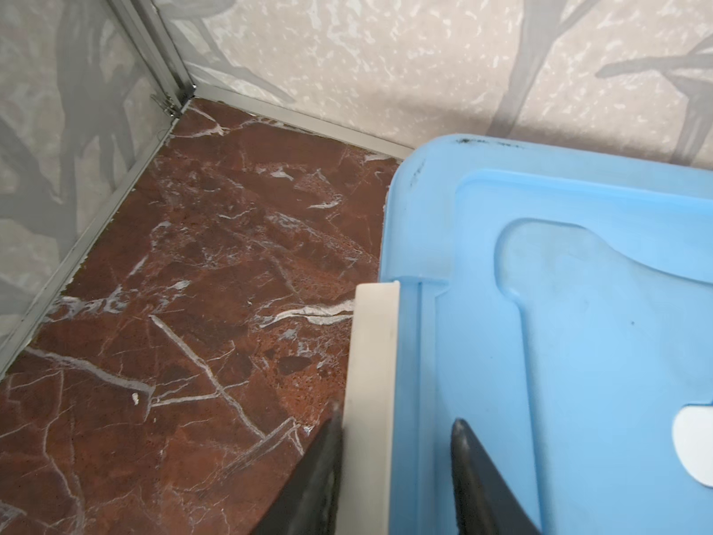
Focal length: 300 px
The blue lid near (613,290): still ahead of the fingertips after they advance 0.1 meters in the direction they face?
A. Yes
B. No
B. No
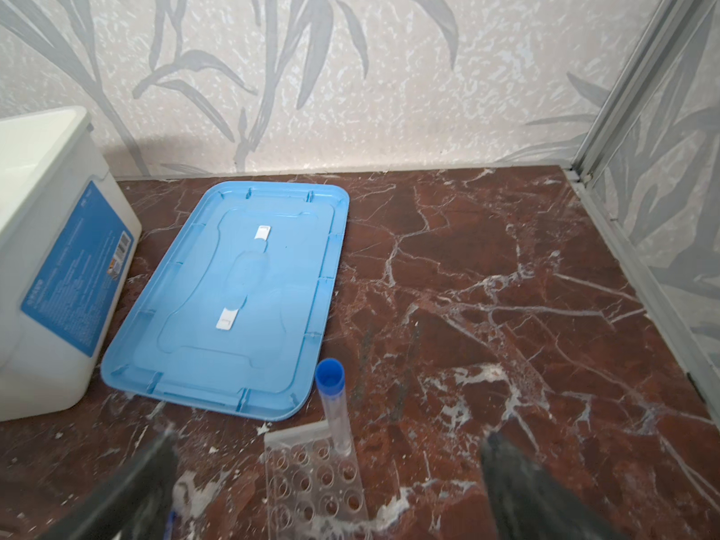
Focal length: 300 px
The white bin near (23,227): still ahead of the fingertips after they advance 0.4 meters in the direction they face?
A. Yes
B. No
B. No
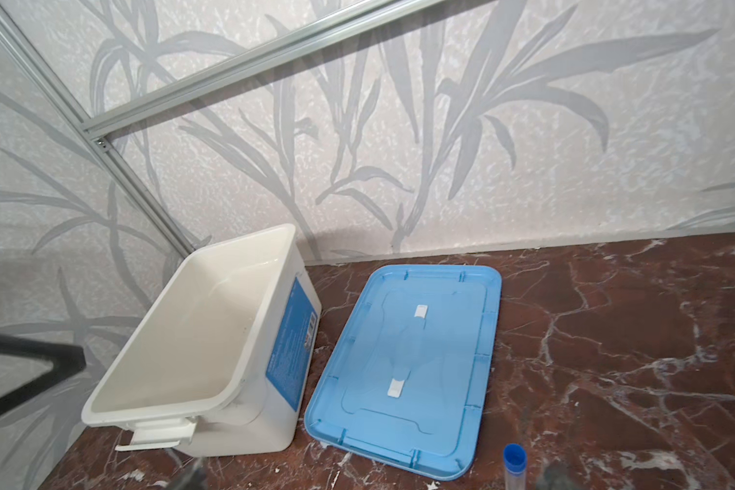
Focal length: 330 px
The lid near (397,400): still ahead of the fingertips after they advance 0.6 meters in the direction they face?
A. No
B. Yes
A. No
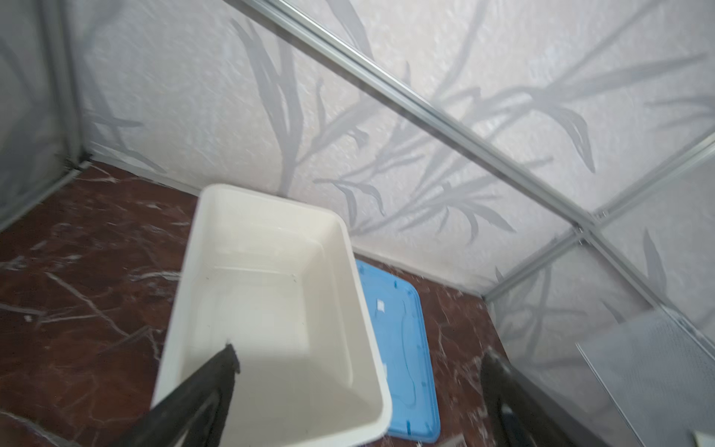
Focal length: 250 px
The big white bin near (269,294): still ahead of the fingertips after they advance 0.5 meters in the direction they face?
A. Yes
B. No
B. No
